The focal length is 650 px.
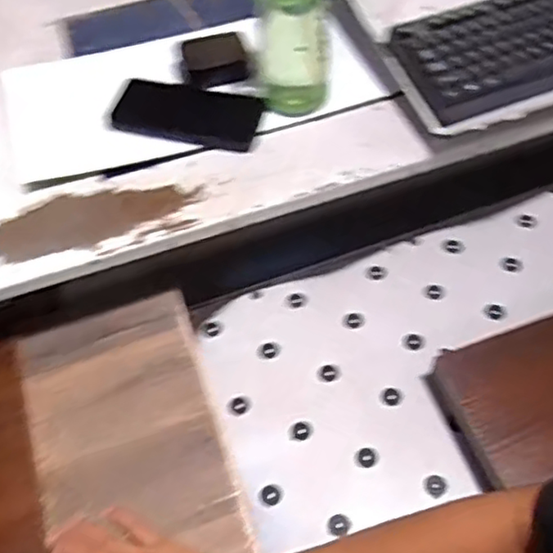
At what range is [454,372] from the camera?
0.631 m

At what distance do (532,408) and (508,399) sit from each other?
0.076 feet

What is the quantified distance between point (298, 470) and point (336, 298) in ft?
0.674

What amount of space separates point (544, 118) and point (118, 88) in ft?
1.567

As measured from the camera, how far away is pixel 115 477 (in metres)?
0.640

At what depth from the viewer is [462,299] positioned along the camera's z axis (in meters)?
0.727

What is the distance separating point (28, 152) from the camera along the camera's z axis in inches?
28.07

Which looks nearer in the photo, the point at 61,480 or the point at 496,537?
the point at 496,537

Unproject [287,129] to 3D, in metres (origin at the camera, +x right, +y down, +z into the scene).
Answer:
(0.013, -0.163, 0.729)

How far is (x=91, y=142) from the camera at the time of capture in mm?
719

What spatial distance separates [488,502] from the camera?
17.78 inches

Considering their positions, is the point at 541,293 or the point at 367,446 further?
the point at 541,293

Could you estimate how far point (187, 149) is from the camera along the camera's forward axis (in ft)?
2.364

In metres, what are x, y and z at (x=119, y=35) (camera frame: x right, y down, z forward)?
(-0.201, -0.309, 0.860)

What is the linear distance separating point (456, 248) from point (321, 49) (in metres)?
0.275

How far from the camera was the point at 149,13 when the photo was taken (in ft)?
2.887

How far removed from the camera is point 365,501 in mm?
607

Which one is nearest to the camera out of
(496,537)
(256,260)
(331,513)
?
(496,537)

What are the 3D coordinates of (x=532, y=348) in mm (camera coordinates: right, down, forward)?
(252, 71, 622)

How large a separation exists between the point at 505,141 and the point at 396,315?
22.7 centimetres

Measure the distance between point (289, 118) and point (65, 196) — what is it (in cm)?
26.1

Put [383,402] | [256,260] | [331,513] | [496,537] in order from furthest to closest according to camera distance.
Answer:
[256,260], [383,402], [331,513], [496,537]

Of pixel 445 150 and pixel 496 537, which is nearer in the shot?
pixel 496 537
